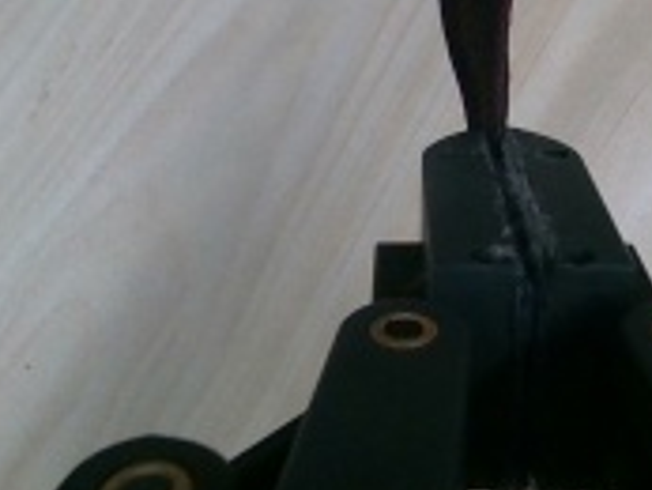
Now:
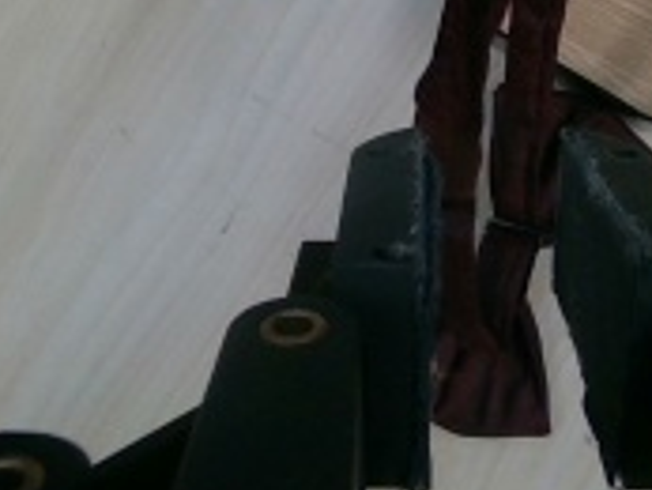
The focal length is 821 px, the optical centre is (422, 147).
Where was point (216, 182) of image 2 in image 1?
out of view
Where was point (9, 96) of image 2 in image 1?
out of view
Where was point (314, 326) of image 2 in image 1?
on the gripper
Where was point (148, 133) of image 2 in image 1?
out of view
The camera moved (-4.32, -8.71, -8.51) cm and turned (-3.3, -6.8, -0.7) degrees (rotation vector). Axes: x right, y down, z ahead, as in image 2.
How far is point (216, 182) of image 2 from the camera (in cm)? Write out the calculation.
In image 1: out of view, so can't triangulate
Depth ≈ 29.6 cm
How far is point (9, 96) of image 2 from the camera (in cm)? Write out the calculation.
In image 1: out of view, so can't triangulate
Depth ≈ 30.6 cm
